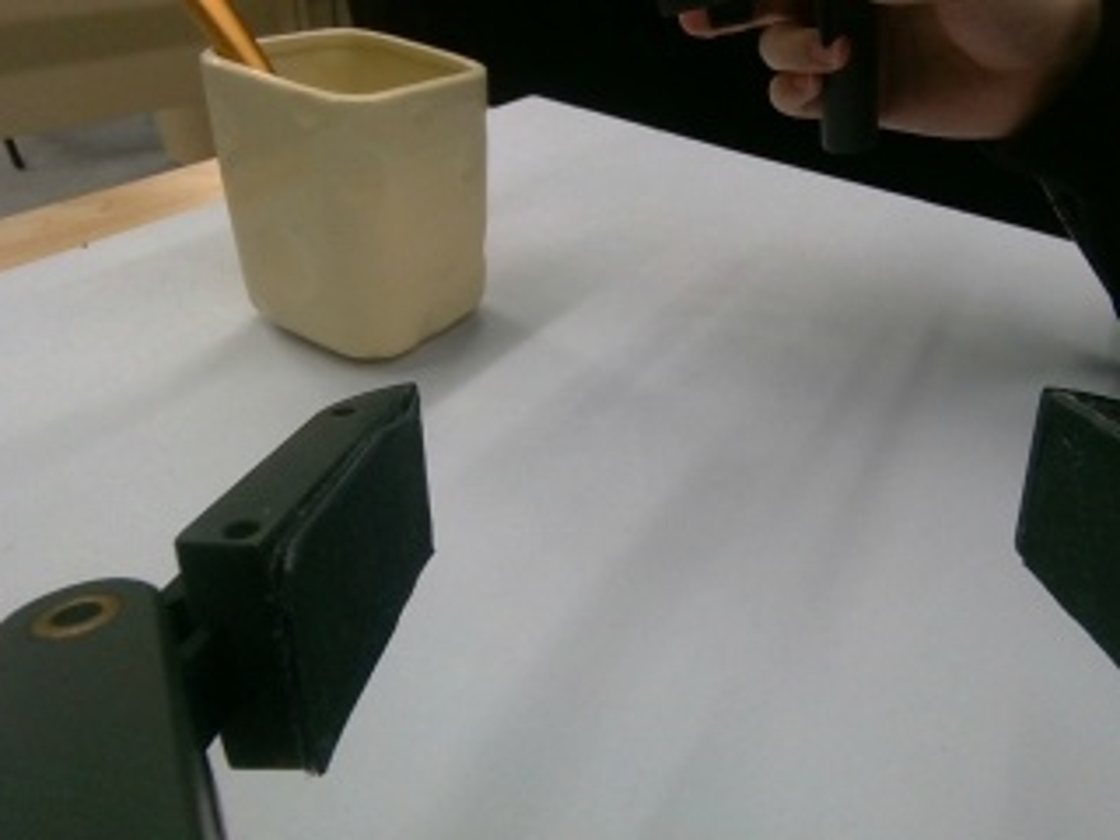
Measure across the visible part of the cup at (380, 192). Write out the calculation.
Actual size ≈ 9.9 cm
Edges: (225, 192), (484, 192)
Size in pixels = 484 - 225 = 259 px
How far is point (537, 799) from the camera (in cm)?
19.0
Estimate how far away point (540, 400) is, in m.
0.318
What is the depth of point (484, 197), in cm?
32.6
